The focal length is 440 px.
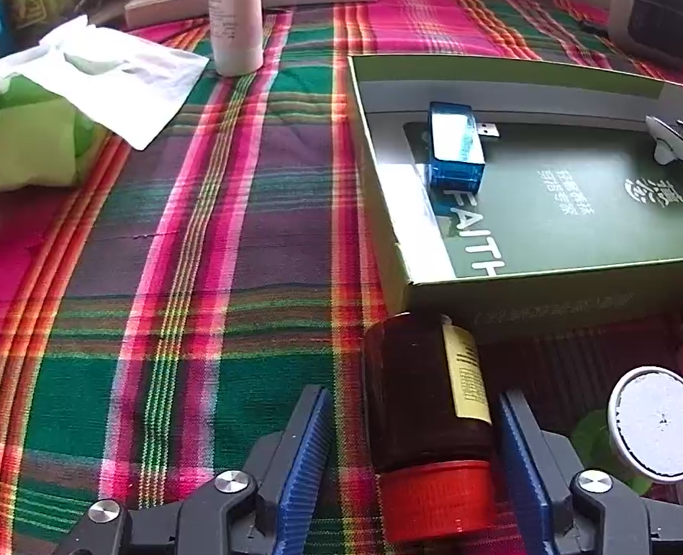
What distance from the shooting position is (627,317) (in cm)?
13.6

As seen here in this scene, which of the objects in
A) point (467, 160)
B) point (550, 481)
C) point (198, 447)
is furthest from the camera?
point (467, 160)

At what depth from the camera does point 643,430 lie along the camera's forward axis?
0.086m

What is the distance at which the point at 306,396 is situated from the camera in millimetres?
114

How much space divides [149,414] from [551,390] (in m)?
0.129

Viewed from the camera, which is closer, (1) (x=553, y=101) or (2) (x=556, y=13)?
(1) (x=553, y=101)

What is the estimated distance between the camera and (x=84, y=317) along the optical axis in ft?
0.496

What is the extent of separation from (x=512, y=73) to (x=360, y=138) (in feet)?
0.355

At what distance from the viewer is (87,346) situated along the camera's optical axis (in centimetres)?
14.3

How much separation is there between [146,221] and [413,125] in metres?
0.138

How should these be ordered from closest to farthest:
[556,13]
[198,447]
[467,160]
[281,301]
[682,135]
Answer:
1. [198,447]
2. [281,301]
3. [467,160]
4. [682,135]
5. [556,13]

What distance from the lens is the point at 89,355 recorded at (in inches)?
5.55

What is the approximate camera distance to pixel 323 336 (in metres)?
0.144

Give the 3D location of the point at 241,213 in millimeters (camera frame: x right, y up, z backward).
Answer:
(-42, 26, -181)

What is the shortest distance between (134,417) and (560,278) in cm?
13.6

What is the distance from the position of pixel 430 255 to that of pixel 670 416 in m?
0.100

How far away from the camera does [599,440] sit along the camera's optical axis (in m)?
0.108

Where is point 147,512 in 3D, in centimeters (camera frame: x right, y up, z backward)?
(-4.1, -4.6, -7.5)

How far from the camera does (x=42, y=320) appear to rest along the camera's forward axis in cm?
15.0

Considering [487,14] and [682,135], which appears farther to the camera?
[487,14]

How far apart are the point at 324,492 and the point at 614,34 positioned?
460 mm

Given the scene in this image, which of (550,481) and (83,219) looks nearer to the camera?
(550,481)

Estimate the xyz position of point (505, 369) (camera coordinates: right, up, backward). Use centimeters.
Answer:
(5.2, -3.0, -13.3)
